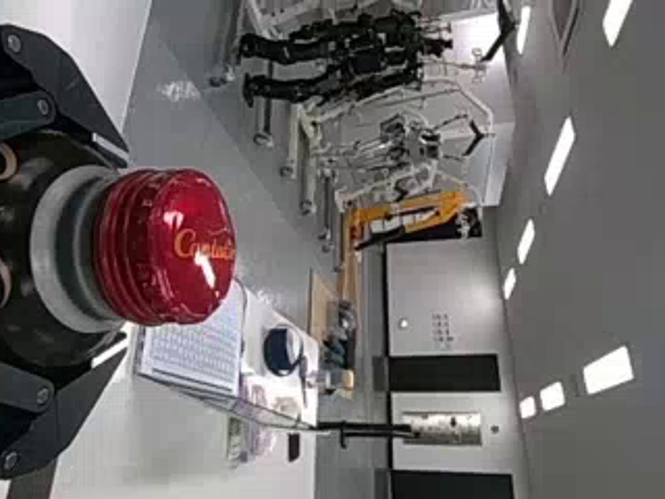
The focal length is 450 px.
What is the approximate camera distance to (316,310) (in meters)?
4.550

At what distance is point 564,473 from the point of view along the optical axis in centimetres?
560.2

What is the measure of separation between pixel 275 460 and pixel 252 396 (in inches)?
10.87

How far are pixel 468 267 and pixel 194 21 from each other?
7.515 meters

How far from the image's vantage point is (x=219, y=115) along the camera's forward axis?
8.805 feet

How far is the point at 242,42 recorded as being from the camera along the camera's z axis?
2768mm

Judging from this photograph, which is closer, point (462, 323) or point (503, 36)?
point (503, 36)

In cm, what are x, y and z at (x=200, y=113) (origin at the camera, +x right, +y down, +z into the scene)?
(-73.8, -76.0, 248.6)

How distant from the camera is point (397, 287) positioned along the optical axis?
30.089 feet

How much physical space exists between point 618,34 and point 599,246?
183.4 cm

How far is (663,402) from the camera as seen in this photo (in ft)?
10.775

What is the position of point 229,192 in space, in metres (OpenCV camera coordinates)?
(-0.640, -0.355, 2.778)

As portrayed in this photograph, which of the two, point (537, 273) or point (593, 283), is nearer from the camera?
point (593, 283)

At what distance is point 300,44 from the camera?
2.708 m

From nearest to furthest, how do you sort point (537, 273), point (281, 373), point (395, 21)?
1. point (281, 373)
2. point (395, 21)
3. point (537, 273)

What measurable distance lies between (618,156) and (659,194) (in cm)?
71.5

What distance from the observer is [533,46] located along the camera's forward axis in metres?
6.106

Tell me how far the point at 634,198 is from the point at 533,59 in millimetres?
3343

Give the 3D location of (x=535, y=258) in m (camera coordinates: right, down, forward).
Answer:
(2.888, 0.133, 6.529)

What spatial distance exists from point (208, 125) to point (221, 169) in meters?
0.265

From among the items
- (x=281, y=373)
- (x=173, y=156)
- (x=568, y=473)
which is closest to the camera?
(x=281, y=373)

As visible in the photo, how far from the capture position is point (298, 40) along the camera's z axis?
2706 millimetres

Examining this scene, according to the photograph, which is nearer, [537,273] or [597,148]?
[597,148]
